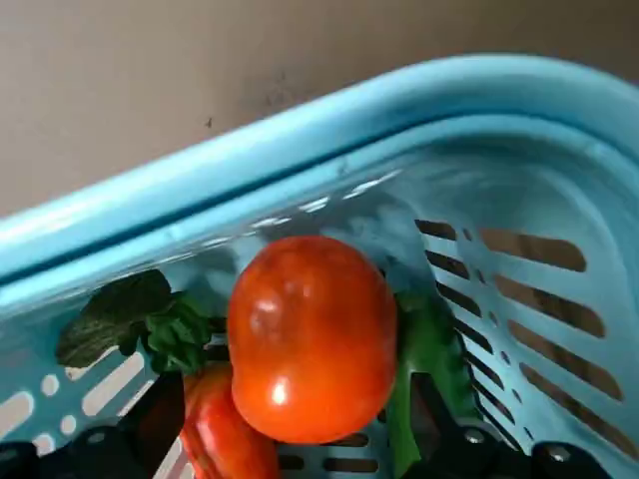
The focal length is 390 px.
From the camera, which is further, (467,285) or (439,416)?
(467,285)

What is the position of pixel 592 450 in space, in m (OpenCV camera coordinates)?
(0.079, 0.061, 0.111)

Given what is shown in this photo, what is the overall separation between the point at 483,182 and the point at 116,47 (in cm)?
19.6

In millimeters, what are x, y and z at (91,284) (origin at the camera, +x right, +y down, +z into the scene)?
(-41, 8, 68)

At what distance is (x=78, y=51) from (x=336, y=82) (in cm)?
13.3

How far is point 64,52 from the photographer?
0.196 metres

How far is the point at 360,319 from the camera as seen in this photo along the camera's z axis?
0.144m

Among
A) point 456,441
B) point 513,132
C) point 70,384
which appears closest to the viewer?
point 513,132

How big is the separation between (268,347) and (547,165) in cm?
10.5

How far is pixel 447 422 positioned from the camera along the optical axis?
10.8 cm

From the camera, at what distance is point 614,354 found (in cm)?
8.7

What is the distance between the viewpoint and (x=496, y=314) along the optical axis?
0.141 m

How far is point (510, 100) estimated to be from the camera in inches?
2.24

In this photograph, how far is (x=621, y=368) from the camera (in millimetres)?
87

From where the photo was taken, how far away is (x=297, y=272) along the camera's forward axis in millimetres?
143

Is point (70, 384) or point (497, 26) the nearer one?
point (70, 384)

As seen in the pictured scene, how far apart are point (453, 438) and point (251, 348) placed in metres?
0.074

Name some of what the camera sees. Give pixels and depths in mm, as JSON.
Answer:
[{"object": "orange-red tomato", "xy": [311, 333], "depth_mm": 137}, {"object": "green vegetable", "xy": [424, 349], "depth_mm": 185}]
